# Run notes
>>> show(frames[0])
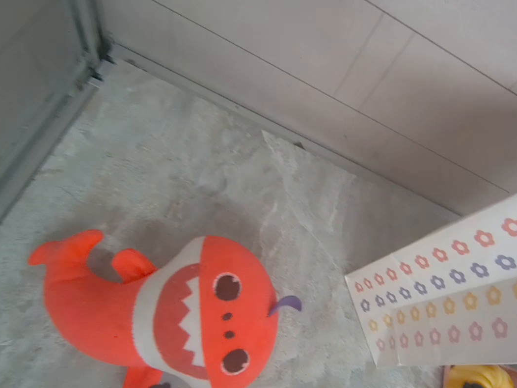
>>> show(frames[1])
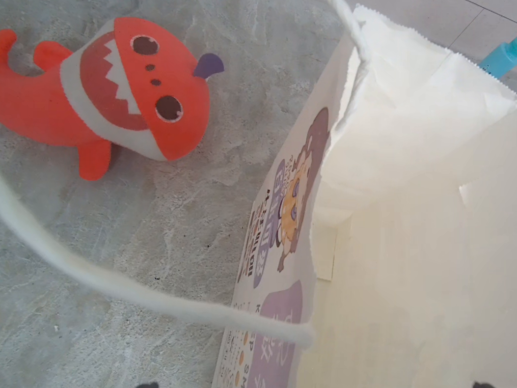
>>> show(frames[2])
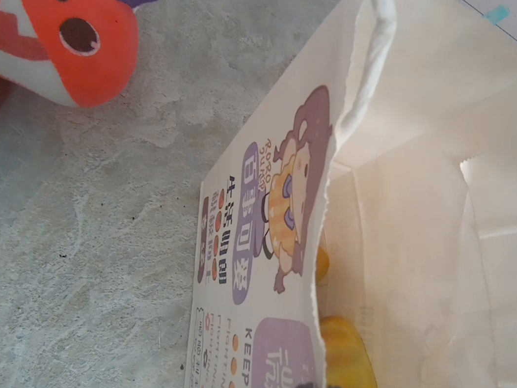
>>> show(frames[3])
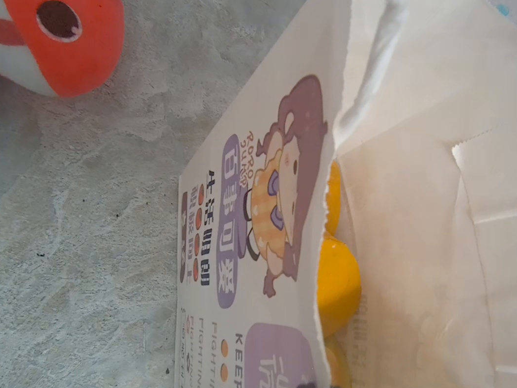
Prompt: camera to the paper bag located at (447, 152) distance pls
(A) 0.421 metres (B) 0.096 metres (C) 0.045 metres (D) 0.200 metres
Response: D

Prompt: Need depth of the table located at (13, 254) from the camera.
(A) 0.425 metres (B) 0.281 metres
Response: B

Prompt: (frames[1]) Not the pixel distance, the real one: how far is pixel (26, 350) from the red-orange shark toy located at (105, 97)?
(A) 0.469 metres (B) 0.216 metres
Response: B

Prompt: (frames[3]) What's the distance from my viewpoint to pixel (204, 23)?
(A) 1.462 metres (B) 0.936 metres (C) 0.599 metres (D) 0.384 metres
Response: D

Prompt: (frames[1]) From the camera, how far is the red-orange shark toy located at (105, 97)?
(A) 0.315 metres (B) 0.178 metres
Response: A

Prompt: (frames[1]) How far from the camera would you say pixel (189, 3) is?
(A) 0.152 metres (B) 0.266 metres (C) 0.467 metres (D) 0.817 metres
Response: C

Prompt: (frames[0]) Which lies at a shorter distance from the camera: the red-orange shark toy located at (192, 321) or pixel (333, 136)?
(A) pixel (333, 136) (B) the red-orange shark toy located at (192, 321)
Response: B

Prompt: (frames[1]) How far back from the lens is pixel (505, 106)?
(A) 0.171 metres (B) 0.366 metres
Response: A

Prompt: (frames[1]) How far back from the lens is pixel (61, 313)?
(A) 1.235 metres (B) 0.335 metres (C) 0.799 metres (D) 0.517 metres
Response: B

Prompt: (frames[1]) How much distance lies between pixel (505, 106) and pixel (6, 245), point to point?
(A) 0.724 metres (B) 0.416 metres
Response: B

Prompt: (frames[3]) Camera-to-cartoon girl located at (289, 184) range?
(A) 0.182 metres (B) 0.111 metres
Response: B

